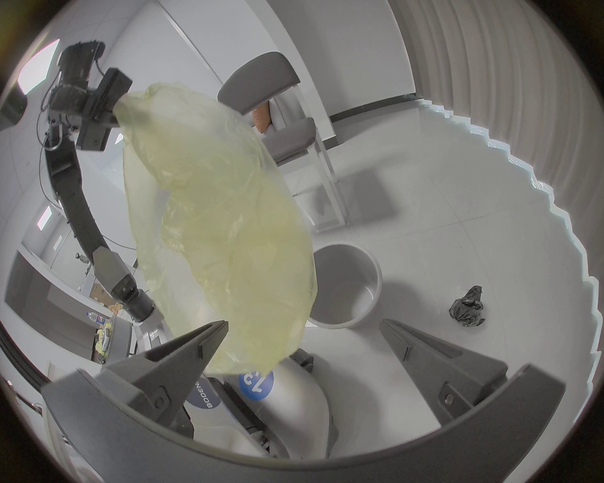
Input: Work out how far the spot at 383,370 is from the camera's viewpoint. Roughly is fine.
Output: around 0.39m
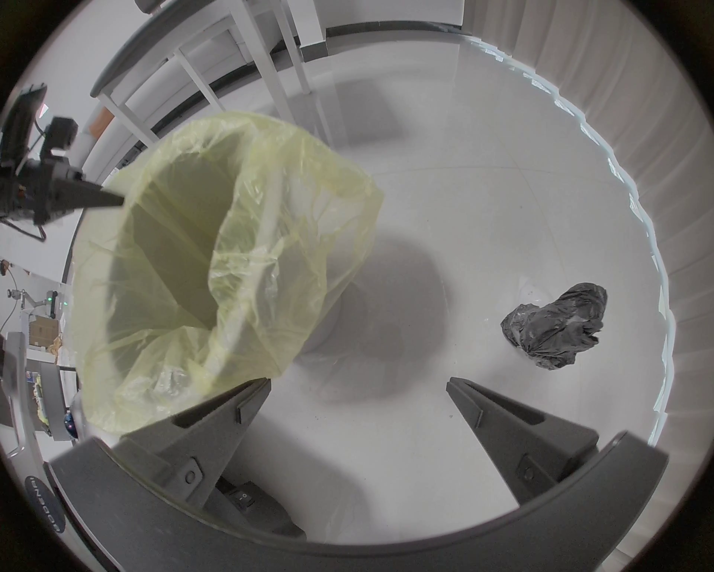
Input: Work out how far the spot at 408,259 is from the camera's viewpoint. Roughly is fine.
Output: around 0.31m
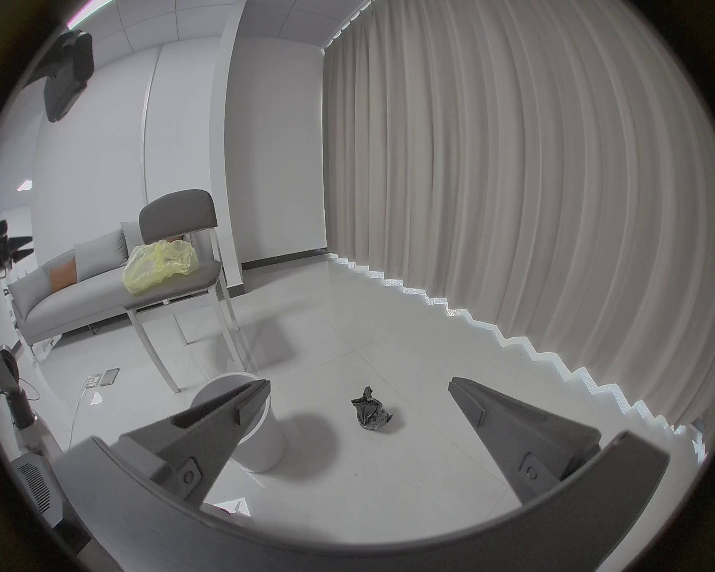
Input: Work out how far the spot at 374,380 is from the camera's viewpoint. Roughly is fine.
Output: around 0.73m
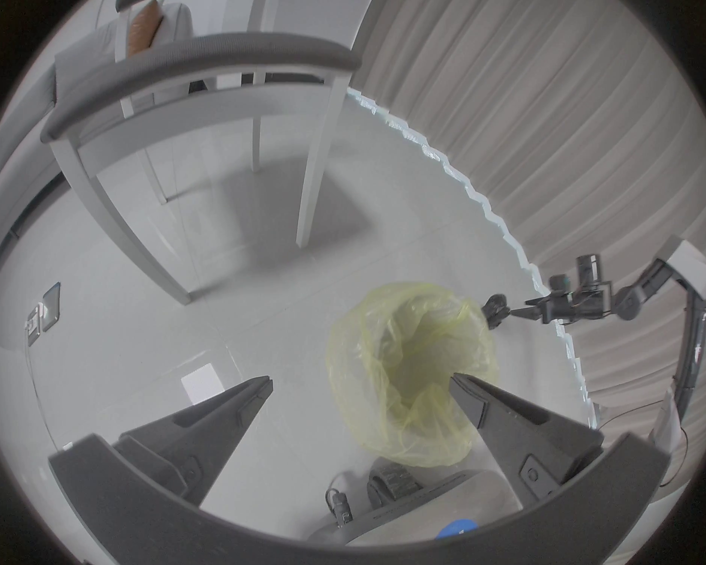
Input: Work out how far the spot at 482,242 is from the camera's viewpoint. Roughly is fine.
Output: around 0.88m
